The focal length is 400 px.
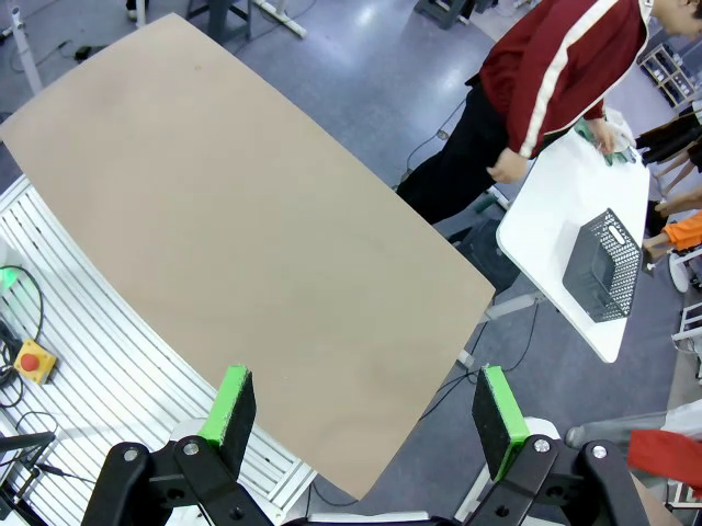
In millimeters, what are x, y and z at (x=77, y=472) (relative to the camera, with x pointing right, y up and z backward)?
(-598, -439, -634)

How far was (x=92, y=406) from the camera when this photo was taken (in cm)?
69.5

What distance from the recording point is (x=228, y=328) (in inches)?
28.29

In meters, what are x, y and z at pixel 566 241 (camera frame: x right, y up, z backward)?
(0.675, 0.093, -1.127)

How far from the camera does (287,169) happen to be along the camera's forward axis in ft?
2.826

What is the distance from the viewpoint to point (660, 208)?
111.31 inches

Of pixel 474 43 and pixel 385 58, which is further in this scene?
pixel 474 43

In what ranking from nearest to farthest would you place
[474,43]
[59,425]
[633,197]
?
1. [59,425]
2. [633,197]
3. [474,43]

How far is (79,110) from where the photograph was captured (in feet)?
2.390

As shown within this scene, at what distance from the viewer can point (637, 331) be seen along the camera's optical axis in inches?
97.95

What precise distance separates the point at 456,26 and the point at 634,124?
2.416 metres

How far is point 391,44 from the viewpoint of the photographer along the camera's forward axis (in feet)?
8.050

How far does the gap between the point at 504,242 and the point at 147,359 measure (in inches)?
36.82

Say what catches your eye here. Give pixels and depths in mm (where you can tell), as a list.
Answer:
- dark grey mesh basket (601,266)
- towels (611,157): 1392 mm

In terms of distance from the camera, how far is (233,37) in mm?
2040

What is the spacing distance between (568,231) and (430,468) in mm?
1212

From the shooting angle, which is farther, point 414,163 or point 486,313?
point 414,163

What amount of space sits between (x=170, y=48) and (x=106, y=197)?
0.463 m
